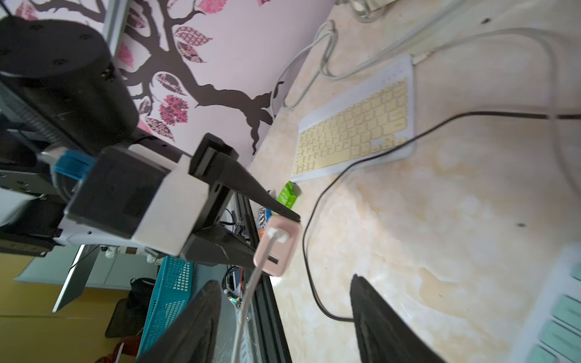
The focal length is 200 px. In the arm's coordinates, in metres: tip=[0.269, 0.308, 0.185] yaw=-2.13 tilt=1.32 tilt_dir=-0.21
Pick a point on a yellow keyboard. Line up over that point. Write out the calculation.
Yellow keyboard: at (358, 132)
Spot straight below the gripper: (441, 320)
Gap right in the image ≈ -0.014 m
Gap up in the image ≈ 0.235 m
Image right, in the arm's axes = (cos(yaw), sin(yaw)) = (cos(-2.13), sin(-2.13)) = (-0.531, -0.848)
Image up, in the arm's axes = (-sin(yaw), cos(yaw)) = (0.848, -0.531)
Move = gap right × image right + gap up × image up = -0.014 × (-0.531, -0.848) + 0.235 × (0.848, -0.531) = (0.207, -0.113) m
Target = tip + move = (0.269, 0.308) + (0.207, -0.113) = (0.476, 0.195) m
Length of the move = √(0.207² + (-0.113)²) = 0.236 m
Lined up already (within 0.02 m)? 0.236 ≥ 0.02, so no
